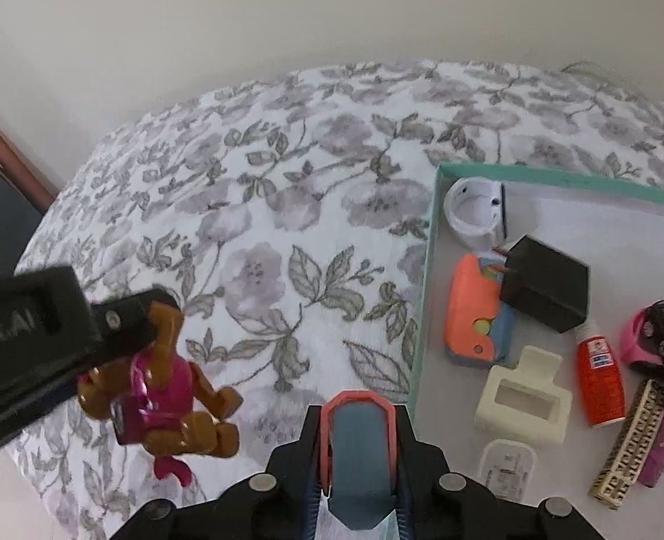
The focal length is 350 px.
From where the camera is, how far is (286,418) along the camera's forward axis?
21.8 centimetres

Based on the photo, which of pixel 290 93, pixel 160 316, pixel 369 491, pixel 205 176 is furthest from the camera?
pixel 290 93

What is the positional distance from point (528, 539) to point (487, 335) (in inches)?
5.76

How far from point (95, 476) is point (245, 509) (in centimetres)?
30.0

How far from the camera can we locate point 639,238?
204 mm

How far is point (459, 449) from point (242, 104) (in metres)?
0.533

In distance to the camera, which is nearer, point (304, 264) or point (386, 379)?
point (386, 379)

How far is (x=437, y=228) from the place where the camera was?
245mm

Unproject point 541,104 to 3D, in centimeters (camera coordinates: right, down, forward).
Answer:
(23.3, -20.2, 32.1)

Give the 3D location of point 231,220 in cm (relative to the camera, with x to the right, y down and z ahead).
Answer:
(-10.0, -5.1, 33.9)

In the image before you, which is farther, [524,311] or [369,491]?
[524,311]

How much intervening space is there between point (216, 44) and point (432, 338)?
0.624 metres

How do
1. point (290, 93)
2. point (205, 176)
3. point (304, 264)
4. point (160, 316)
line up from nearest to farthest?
point (160, 316)
point (304, 264)
point (205, 176)
point (290, 93)

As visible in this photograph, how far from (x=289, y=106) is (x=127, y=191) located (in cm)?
27.9

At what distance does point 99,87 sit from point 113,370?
90.0 centimetres

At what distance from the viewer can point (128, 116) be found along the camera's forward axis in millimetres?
722

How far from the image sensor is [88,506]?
0.217m

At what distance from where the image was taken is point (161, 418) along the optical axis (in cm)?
9.5

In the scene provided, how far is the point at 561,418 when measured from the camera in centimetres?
14.2

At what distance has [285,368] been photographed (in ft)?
0.784

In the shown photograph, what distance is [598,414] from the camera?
142 millimetres

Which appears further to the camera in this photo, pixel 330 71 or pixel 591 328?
pixel 330 71

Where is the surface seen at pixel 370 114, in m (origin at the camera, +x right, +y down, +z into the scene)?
(0.041, -0.181, 0.377)
